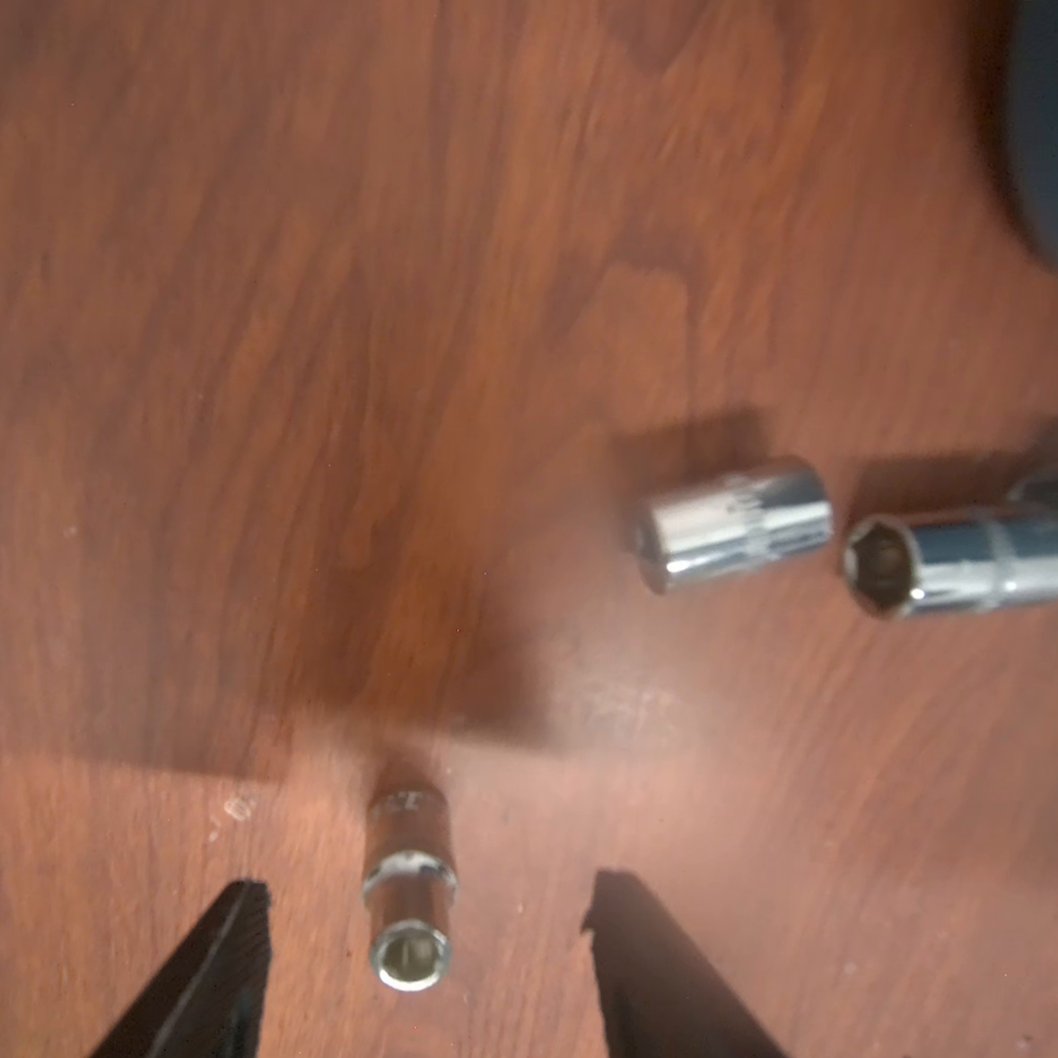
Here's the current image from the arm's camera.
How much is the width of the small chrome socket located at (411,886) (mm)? roughly 16mm
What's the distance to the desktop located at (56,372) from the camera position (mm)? roughly 93mm
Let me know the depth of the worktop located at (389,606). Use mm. roughly 107mm
